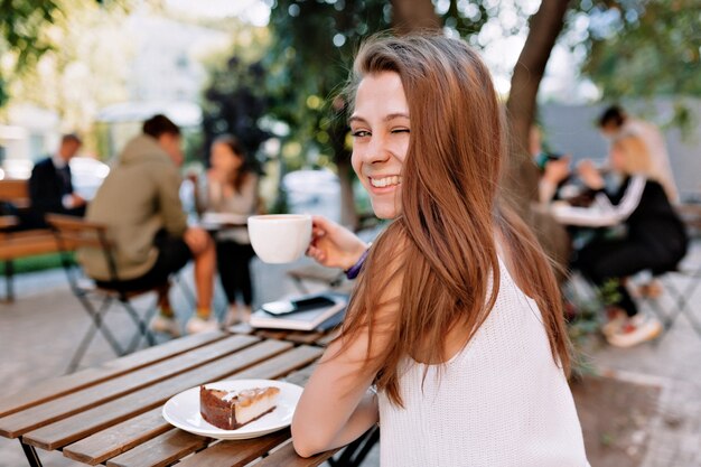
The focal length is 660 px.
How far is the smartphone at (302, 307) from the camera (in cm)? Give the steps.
Edge pixels: (263, 311), (332, 299)
Physical size across the line of sight ≈ 27.1 cm
Size in the image = √((332 - 263)² + (311 - 299)²) = 70 px
Distance = focal length × physical size / size in the image = 660 × 27.1 / 70 = 255.5 cm
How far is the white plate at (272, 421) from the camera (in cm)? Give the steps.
Edge pixels: (161, 414), (296, 406)
Physical size across the line of sight ≈ 31.6 cm
Size in the image = √((296 - 161)² + (414 - 406)²) = 135 px
Distance = focal length × physical size / size in the image = 660 × 31.6 / 135 = 154.5 cm
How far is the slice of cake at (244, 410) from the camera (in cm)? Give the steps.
Edge pixels: (199, 406), (275, 407)
Physical size across the line of sight ≈ 17.2 cm
Size in the image = √((275 - 199)² + (407 - 406)²) = 76 px
Distance = focal length × physical size / size in the image = 660 × 17.2 / 76 = 149.4 cm
